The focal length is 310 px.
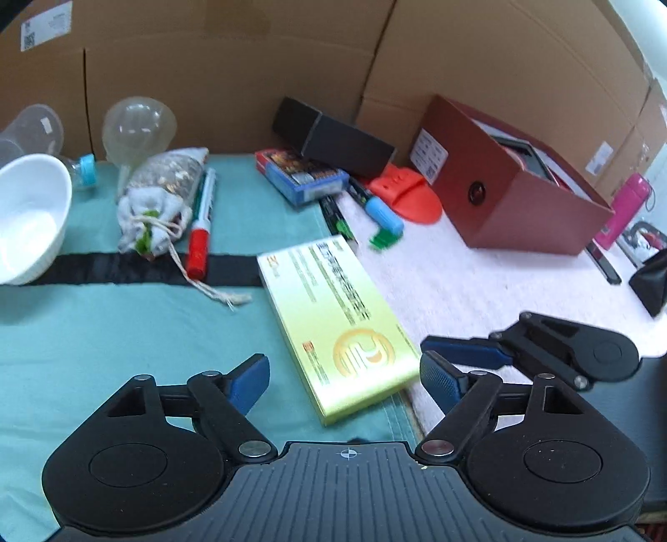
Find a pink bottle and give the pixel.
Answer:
(625, 209)

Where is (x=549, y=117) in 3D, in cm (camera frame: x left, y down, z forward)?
(-35.9, -28.5, 40.5)

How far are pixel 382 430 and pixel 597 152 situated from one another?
2.490 ft

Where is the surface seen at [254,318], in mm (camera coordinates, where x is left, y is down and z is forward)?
(59, 25, 198)

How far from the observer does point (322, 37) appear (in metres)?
0.261

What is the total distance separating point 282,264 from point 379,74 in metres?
0.269

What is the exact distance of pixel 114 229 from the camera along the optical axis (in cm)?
21.0

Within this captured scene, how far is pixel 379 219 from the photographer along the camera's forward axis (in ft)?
0.942

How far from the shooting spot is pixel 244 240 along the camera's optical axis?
242 millimetres

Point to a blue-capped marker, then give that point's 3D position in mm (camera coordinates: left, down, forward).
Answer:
(377,207), at (-31, -69, 289)

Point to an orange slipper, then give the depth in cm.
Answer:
[407,194], 33.1 cm

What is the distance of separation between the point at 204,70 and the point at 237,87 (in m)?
0.044

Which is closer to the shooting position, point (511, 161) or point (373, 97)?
point (511, 161)

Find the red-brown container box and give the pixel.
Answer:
(513, 196)

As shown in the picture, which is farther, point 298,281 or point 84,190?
point 84,190

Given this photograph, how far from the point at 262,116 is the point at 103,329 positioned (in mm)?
281

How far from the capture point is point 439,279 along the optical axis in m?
0.266

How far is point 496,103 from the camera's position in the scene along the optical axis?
37.1 cm

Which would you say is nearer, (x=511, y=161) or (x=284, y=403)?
(x=284, y=403)

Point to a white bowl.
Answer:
[27,217]

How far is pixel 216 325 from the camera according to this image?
0.187 metres

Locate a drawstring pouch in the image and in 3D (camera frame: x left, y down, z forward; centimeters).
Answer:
[161, 196], at (13.5, -6.1, 19.5)

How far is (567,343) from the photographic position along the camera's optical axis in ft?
0.448
